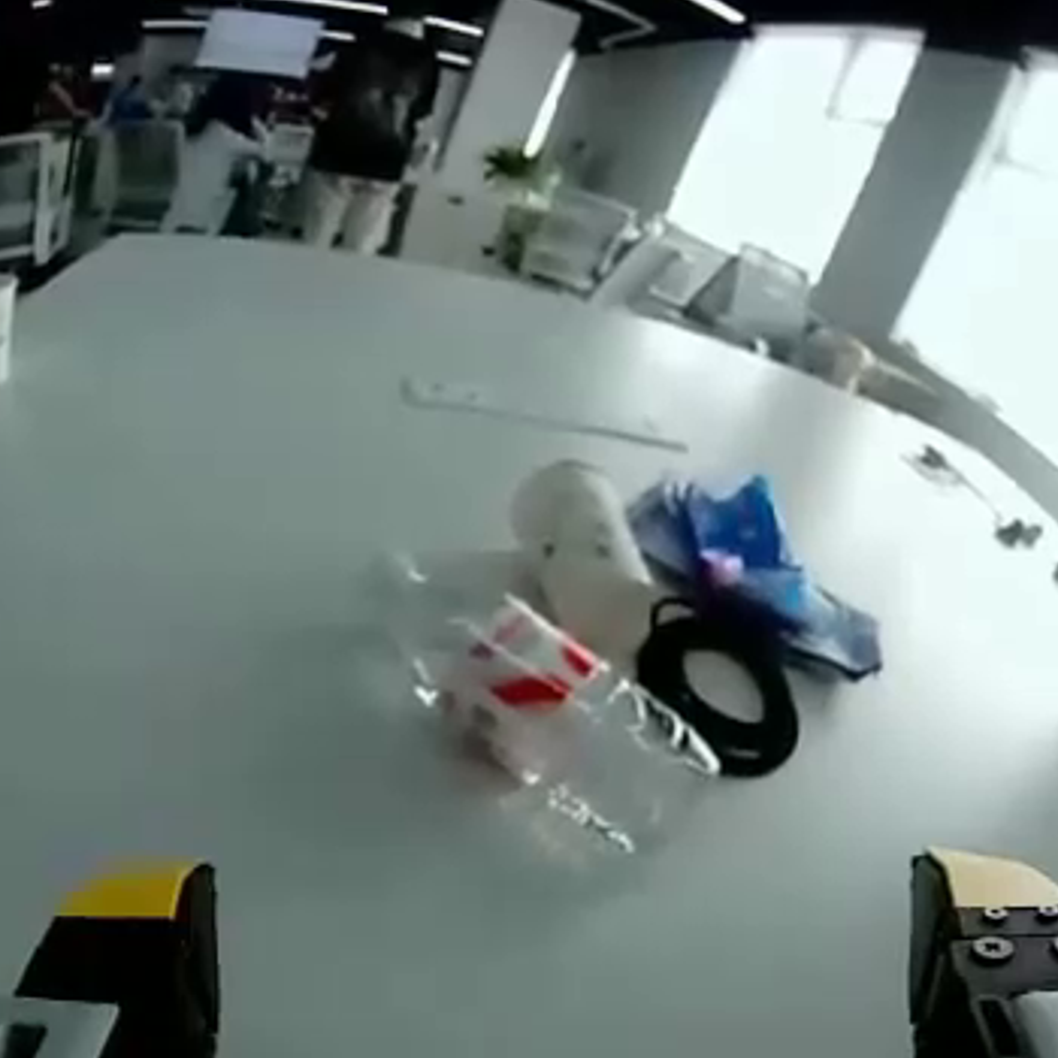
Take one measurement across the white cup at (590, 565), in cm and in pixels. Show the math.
Actual size ≈ 5.8 cm
Edges: (538, 589), (637, 545)
Size in pixels = √((637 − 538)² + (589 − 545)²) = 108 px
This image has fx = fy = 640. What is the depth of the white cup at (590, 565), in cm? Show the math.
Distance from the camera = focal length × actual size / size in pixels = 640 × 5.8 / 108 = 34.4 cm
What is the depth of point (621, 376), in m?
0.778
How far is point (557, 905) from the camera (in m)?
0.229
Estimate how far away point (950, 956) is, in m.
0.065
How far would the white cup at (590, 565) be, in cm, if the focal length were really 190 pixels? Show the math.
Distance from the camera = focal length × actual size / size in pixels = 190 × 5.8 / 108 = 10.2 cm
